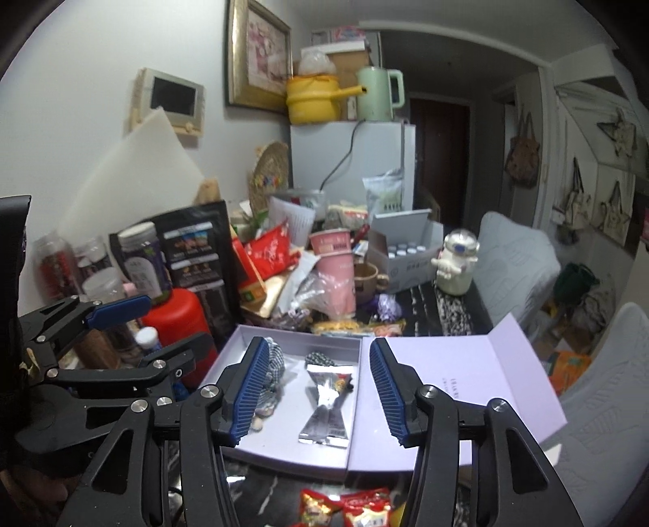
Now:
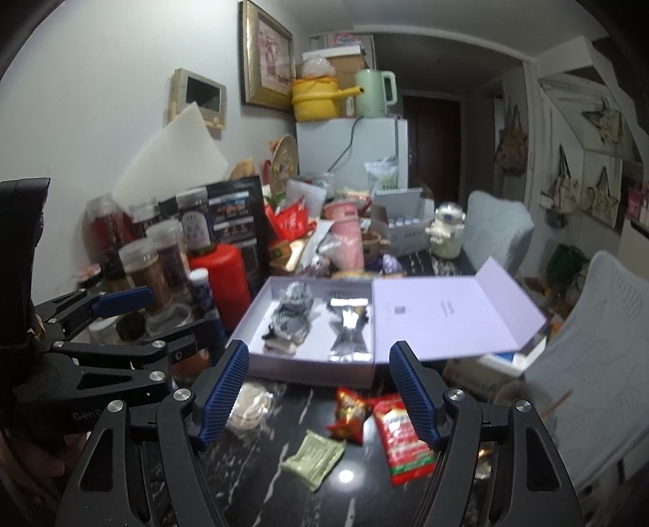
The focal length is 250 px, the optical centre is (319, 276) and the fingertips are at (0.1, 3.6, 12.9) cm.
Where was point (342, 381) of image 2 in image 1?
[311, 472]
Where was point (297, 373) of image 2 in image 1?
[261, 455]
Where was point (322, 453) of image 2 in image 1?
out of view
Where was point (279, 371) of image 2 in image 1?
[240, 451]
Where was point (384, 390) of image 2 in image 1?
[360, 484]
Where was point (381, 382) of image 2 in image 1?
[358, 477]
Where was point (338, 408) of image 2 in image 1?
[300, 511]
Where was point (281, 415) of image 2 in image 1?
[240, 502]
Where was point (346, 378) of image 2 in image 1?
[316, 468]
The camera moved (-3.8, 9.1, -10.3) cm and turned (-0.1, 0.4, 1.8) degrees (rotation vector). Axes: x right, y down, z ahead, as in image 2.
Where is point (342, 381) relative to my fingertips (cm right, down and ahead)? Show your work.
In image 1: (311, 472)
Lens distortion: too large to triangulate
Depth by eye: about 34.1 cm
Right of the camera: about 3.3 cm
Down from the camera: about 15.3 cm
Offset = (right, down, depth) - fingertips = (3.3, 15.3, 34.1) - (0.1, 3.6, 12.9) = (3.2, 11.7, 21.2) cm
Would closing now pinch that exact spot? no
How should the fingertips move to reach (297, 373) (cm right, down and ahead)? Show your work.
In image 1: (261, 455)
Lens distortion: too large to triangulate
Depth by eye: about 34.6 cm
Right of the camera: about -3.1 cm
Down from the camera: about 14.1 cm
Offset = (right, down, depth) - fingertips = (-3.1, 14.1, 34.6) - (0.1, 3.6, 12.9) = (-3.2, 10.5, 21.7) cm
Would closing now pinch that exact spot? no
